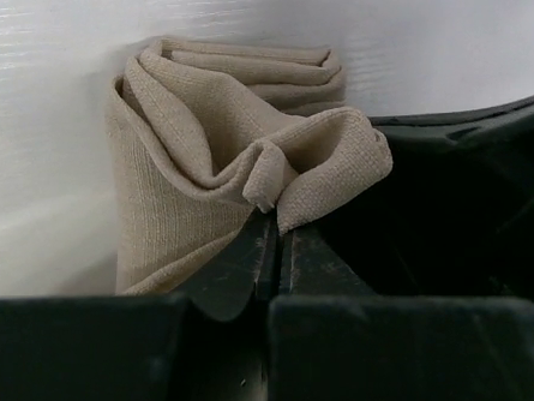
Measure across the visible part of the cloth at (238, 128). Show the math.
Real span ≈ 8.6 cm
Endpoints: (116, 187), (343, 78)
Apparent span = √((343 - 116)² + (187 - 78)²) = 252 px
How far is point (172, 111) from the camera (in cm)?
13.4
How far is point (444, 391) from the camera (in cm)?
3.0
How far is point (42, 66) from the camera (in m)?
0.136
